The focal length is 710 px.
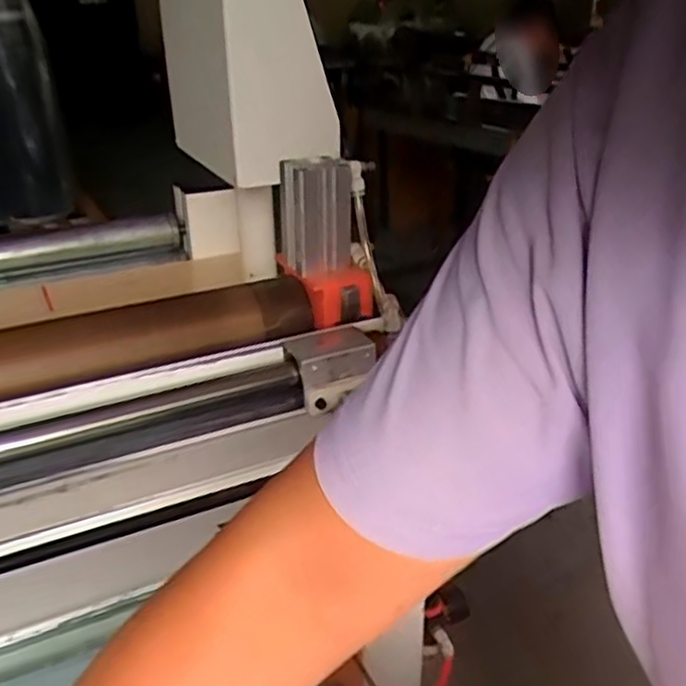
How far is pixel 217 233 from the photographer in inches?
45.59

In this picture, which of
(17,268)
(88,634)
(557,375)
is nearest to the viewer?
(557,375)

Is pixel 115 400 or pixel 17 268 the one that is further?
pixel 17 268

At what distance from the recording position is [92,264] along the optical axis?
3.596 ft

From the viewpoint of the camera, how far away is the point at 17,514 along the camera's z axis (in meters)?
0.562

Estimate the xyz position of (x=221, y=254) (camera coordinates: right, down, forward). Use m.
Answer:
(-0.200, -0.147, 1.180)

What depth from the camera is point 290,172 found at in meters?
0.674

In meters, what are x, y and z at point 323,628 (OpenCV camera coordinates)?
(-0.009, 0.128, 0.320)

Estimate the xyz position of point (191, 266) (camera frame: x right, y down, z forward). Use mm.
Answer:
(-246, -125, 1156)

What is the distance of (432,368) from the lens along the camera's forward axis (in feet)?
0.876

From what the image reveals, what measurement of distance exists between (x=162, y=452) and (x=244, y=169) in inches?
14.49

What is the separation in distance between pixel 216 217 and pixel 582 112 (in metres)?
0.976

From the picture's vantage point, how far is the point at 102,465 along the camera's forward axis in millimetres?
552

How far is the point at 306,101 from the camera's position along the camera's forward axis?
2.859ft

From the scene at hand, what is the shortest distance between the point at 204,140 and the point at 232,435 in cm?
69.3

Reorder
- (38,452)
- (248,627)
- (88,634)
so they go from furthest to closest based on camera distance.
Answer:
(88,634), (38,452), (248,627)

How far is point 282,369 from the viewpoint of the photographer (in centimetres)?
61.2

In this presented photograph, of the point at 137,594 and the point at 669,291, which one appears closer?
the point at 669,291

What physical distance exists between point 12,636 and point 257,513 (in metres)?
0.379

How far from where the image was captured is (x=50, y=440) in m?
0.540

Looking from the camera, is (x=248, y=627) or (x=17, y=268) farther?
(x=17, y=268)

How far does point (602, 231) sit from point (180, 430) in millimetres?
446
